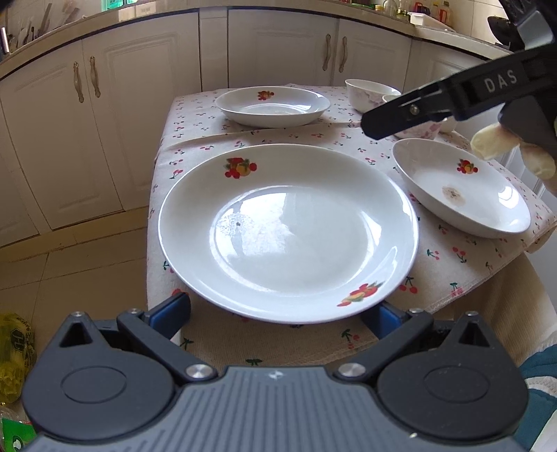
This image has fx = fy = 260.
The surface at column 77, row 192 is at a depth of 75.8 centimetres.
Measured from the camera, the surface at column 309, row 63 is 74.9 centimetres away.
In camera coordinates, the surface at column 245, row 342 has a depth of 13.3 centimetres.
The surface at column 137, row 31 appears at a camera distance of 49.6 centimetres.
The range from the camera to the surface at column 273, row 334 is 13.7 centimetres.
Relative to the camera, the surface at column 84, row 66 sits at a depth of 49.2 centimetres.
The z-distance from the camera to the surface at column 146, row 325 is 8.3 centimetres.
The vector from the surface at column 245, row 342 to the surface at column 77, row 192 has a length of 98.3 centimetres.
